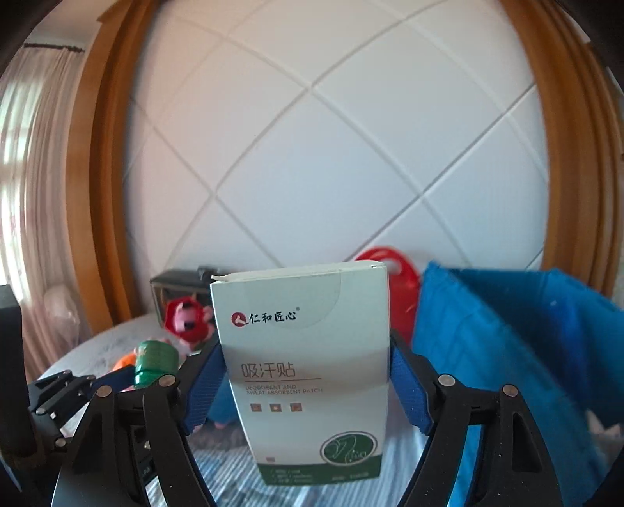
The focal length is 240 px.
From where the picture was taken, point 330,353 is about 9.7 cm away.
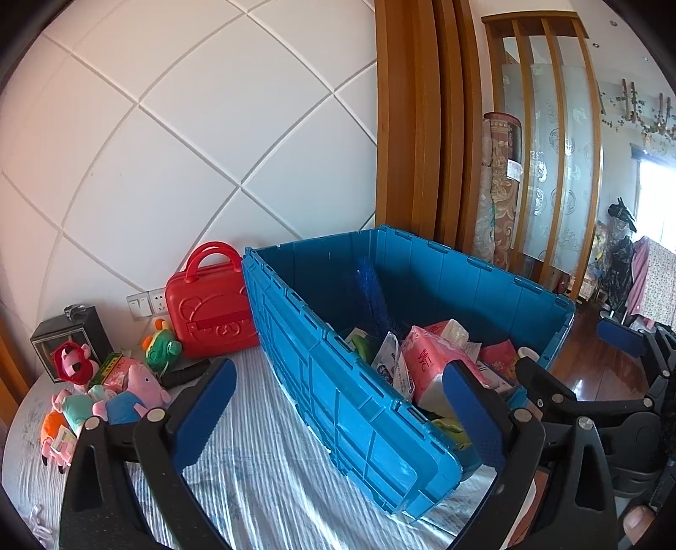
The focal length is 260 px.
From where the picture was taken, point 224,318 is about 60.7 cm away.
